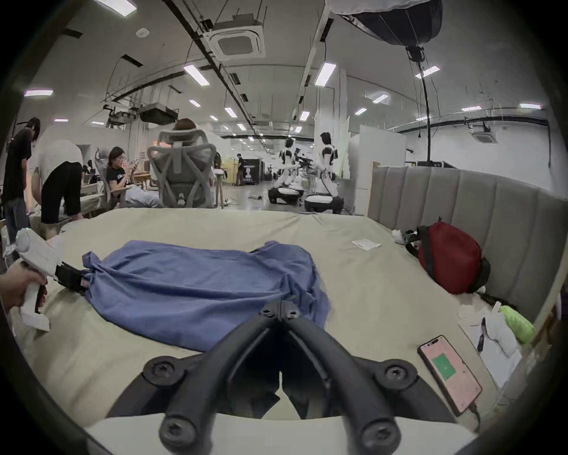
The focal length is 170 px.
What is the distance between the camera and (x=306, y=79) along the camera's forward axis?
429.6cm

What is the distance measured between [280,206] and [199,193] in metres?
2.463

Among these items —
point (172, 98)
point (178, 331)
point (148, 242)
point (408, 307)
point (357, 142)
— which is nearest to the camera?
point (178, 331)

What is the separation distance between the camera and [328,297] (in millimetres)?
325

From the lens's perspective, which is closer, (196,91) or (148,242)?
(148,242)

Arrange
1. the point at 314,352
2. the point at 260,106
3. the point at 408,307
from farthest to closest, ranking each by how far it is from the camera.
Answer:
the point at 260,106 > the point at 408,307 > the point at 314,352

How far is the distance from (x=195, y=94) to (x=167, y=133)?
7.090 m

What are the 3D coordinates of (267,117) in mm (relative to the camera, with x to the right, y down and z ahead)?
(-764, -5239, 6875)

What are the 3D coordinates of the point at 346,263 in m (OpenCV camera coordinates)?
(0.183, 0.103, 0.462)

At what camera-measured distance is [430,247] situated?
1.298ft

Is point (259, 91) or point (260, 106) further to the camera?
point (260, 106)

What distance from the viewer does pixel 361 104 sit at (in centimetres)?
536.9

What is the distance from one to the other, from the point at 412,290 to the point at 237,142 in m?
8.102

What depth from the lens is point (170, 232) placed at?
0.586 meters

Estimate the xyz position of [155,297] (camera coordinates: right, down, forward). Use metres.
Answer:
(-0.253, 0.137, 0.249)

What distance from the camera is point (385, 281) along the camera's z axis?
0.373 metres

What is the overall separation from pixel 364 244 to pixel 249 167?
6820mm

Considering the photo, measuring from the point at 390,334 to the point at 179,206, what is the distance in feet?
4.476

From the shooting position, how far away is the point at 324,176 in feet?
9.519

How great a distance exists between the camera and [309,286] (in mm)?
326

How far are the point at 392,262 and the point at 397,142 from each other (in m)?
3.165

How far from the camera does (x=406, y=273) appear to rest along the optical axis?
400 millimetres

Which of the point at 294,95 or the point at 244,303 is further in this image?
the point at 294,95
